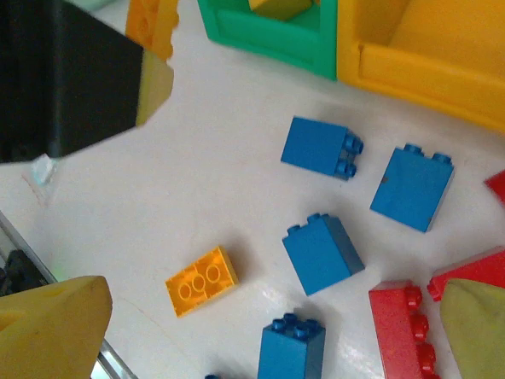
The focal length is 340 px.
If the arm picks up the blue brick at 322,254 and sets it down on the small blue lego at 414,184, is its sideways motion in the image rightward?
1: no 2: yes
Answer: 2
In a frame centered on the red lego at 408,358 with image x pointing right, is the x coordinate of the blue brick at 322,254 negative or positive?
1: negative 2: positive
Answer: 1
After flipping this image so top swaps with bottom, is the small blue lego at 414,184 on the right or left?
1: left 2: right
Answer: 2
